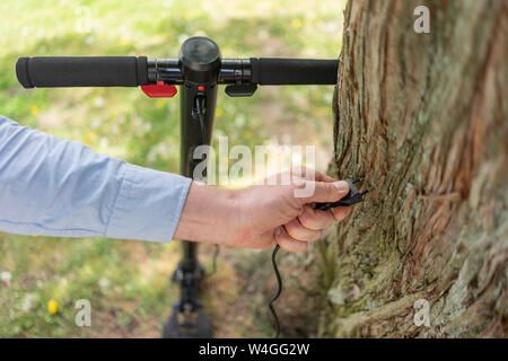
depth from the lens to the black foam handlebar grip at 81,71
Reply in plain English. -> The black foam handlebar grip at 81,71 has a depth from the camera of 63.4 cm.
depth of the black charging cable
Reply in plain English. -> The black charging cable has a depth from the camera of 65.8 cm.
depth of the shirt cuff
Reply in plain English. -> The shirt cuff has a depth from the camera of 66.4 cm.
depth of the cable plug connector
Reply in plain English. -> The cable plug connector has a depth from the camera of 64.0 cm.
